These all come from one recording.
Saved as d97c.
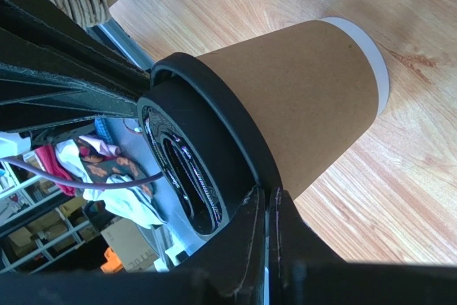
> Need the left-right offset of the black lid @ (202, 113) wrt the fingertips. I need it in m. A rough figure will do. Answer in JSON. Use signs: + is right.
{"right_m": -0.02}
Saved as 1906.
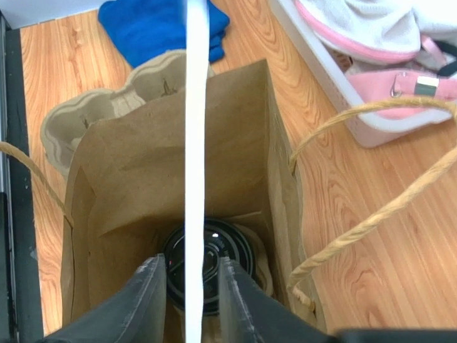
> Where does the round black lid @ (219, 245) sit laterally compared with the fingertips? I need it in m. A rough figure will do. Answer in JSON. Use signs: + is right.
{"right_m": 0.03}
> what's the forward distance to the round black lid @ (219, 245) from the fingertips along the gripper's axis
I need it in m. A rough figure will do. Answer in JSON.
{"answer_m": 0.15}
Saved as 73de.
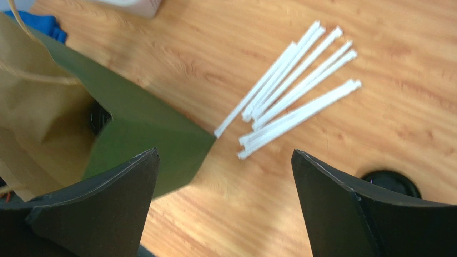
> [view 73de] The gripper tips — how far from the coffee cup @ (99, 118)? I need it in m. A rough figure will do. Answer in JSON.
{"answer_m": 0.34}
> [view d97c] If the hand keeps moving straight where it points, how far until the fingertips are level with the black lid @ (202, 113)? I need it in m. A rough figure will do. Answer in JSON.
{"answer_m": 0.02}
